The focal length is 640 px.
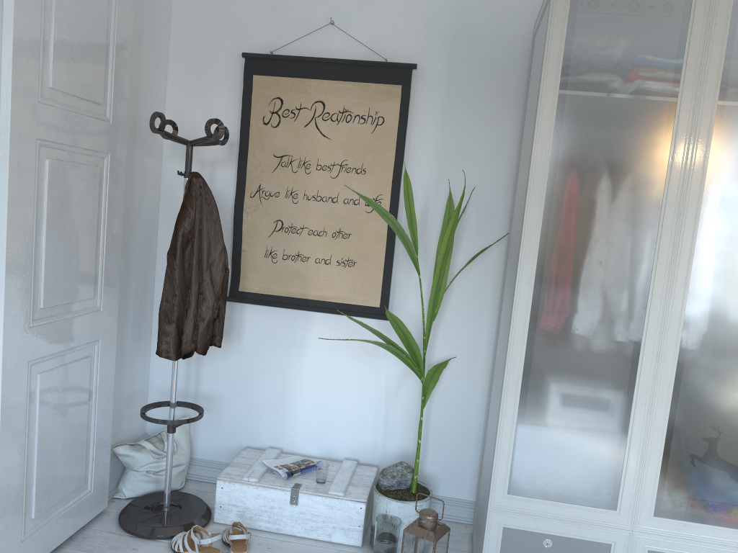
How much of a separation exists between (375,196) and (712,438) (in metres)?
2.73

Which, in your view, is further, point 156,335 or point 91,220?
point 156,335

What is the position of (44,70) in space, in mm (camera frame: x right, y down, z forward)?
(-1024, -688, 2015)

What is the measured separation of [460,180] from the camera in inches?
111

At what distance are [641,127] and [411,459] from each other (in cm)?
309

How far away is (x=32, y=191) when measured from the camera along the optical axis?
2.01 metres

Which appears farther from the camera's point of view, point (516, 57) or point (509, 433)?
point (516, 57)

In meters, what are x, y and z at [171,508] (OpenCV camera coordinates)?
(-0.84, 0.94, 2.72)

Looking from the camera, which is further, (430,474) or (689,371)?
(689,371)

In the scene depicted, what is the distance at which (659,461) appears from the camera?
6.87 ft

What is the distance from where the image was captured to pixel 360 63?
9.18 ft

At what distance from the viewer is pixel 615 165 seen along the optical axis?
181 inches

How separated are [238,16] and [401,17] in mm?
741

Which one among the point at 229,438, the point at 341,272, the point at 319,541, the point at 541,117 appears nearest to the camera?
the point at 541,117

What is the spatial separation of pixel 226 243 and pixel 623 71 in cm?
326

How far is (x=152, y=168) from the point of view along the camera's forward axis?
2.93 metres

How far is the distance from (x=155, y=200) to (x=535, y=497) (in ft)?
10.3

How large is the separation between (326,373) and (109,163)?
131 cm

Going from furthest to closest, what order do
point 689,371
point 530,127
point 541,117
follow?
point 689,371 → point 530,127 → point 541,117

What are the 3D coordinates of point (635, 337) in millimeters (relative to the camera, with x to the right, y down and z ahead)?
(1760, 325, 4222)

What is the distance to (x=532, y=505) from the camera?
217 centimetres

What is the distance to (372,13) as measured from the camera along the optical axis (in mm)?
2810

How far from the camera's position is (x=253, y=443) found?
3.09 meters
